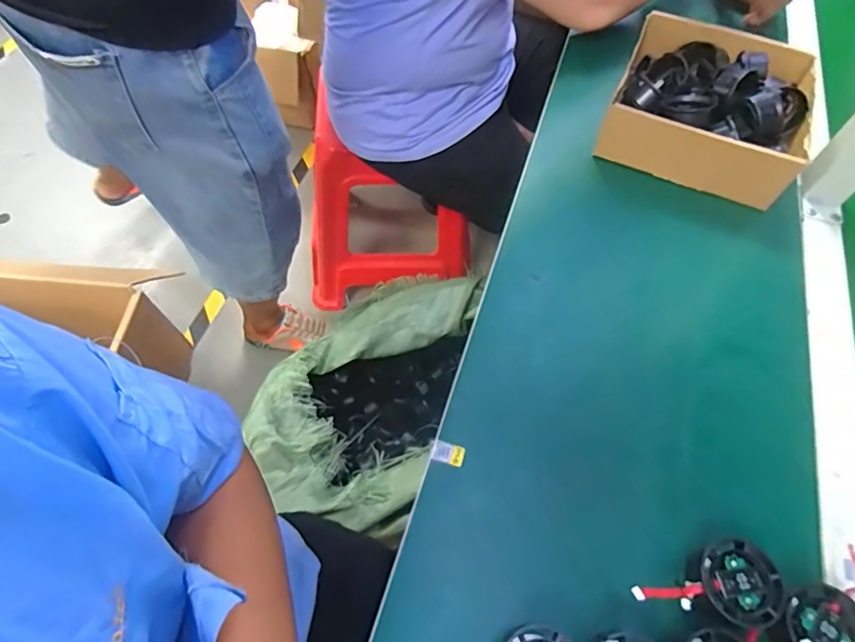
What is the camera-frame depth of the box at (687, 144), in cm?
61.8
